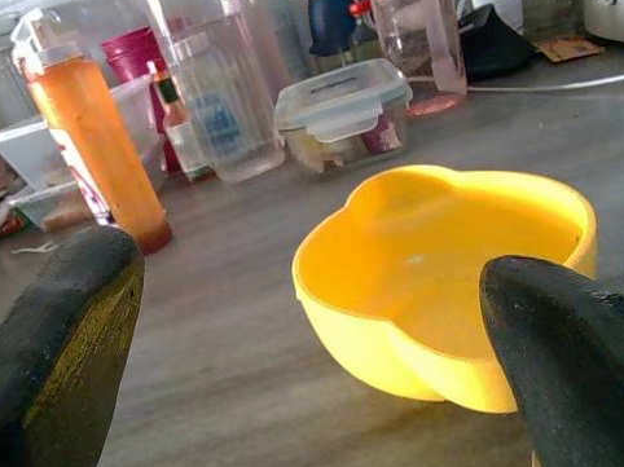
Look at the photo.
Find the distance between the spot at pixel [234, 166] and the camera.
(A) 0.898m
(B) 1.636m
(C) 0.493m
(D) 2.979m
(C)
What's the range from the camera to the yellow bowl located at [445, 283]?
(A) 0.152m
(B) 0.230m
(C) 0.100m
(B)
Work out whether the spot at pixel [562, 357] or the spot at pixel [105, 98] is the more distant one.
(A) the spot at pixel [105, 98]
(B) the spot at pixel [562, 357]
(A)
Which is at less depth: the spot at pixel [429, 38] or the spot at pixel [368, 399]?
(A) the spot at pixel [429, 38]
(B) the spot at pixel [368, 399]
(B)
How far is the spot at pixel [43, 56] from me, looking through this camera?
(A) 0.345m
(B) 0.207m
(A)
